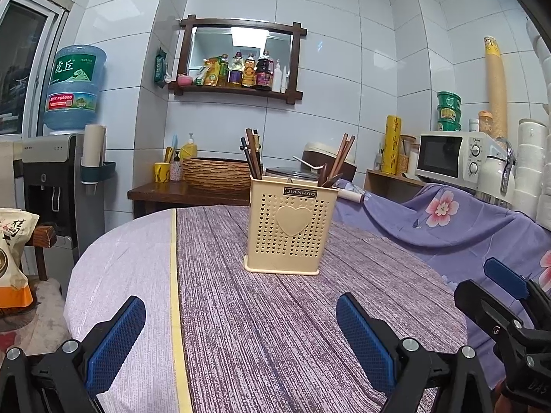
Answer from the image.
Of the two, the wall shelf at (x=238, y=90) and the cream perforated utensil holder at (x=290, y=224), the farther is the wall shelf.
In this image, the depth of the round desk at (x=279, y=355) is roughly nine inches.
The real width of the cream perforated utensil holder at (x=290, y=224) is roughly five inches.
